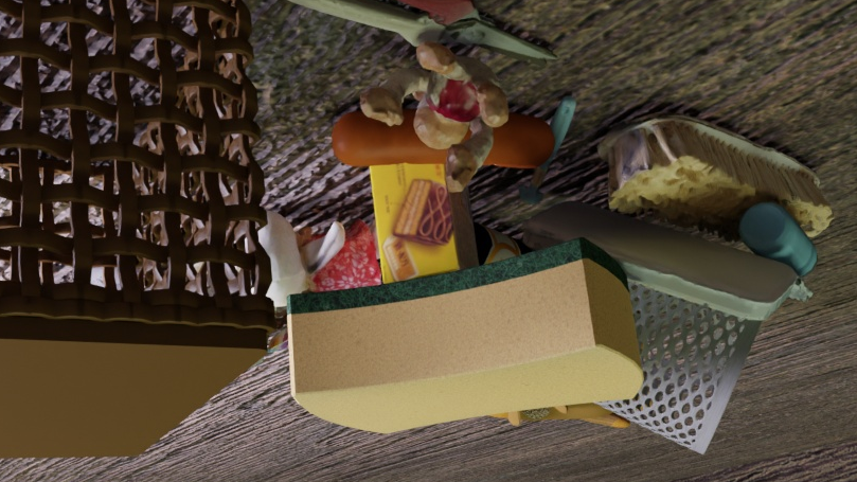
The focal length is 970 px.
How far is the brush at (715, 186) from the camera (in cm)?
79.5
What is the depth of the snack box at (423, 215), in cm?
75.9
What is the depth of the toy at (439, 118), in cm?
61.4
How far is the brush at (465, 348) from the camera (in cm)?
74.8
